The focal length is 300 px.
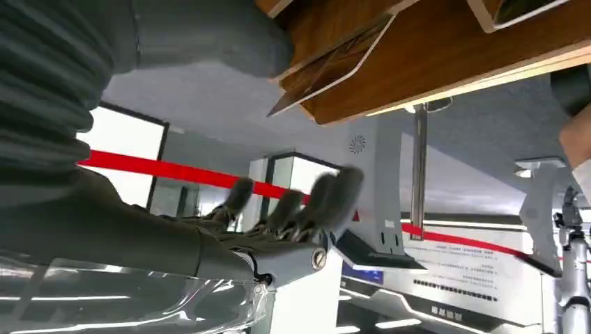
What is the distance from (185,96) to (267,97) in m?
0.689

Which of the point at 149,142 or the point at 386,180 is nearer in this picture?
the point at 386,180

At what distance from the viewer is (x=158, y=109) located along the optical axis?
8.867 feet

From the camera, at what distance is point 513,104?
1820mm

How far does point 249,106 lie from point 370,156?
1.354 meters

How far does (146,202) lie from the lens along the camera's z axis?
2685mm

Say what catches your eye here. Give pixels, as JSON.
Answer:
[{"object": "card", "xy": [327, 65]}, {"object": "wooden organizer", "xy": [433, 56]}]

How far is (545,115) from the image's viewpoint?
75.00 inches

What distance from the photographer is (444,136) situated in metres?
2.477

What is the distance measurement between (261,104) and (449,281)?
6486 millimetres

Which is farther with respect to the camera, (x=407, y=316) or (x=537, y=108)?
(x=407, y=316)

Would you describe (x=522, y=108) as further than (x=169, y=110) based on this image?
No

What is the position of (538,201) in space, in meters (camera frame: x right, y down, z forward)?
(2.179, 0.288, 2.682)

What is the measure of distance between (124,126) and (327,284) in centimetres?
275.5

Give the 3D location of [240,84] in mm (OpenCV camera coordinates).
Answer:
(-375, -582, 2061)

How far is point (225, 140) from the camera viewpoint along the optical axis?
341.4 centimetres

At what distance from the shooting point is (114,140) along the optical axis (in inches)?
107.74

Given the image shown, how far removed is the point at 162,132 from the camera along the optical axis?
118.09 inches
